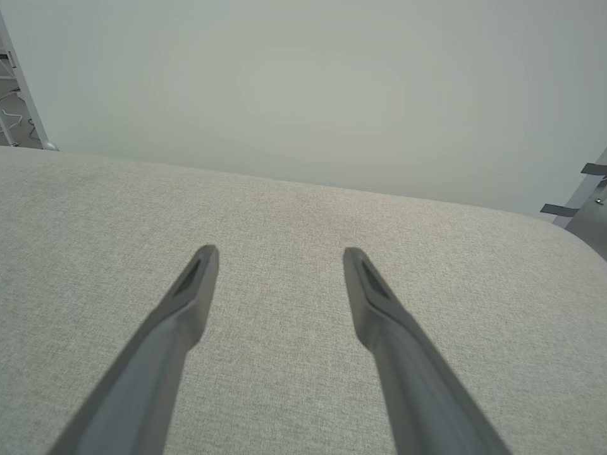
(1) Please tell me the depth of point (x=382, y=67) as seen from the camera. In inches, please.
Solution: roughly 20.8 in
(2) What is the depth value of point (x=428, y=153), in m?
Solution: roughly 0.610 m
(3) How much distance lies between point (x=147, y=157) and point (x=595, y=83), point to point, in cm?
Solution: roughly 84.5 cm
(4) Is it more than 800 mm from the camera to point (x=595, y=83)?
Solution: no
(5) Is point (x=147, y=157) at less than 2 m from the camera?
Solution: yes
